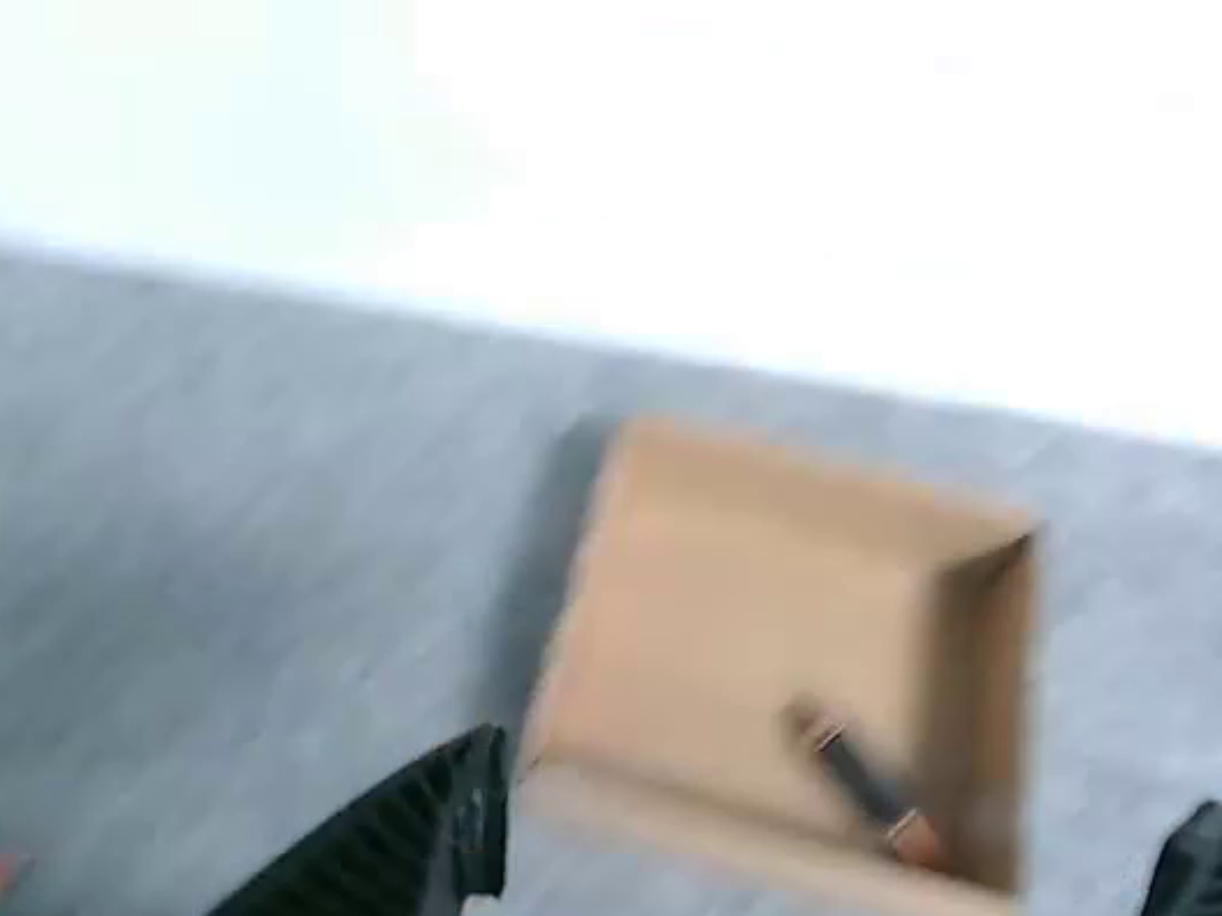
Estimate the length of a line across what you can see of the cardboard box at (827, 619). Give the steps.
Physical size ≈ 15.1 cm
Opposite edges: (755, 872), (870, 473)
Size in the image = √((870 - 755)² + (872 - 473)²) = 415 px
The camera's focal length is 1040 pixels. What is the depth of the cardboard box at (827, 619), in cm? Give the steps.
Distance = focal length × physical size / size in the image = 1040 × 15.1 / 415 = 37.8 cm
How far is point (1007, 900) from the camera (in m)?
0.320
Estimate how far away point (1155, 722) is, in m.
0.396
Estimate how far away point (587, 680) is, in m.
0.389
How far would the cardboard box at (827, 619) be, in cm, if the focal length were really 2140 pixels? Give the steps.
Distance = focal length × physical size / size in the image = 2140 × 15.1 / 415 = 77.9 cm
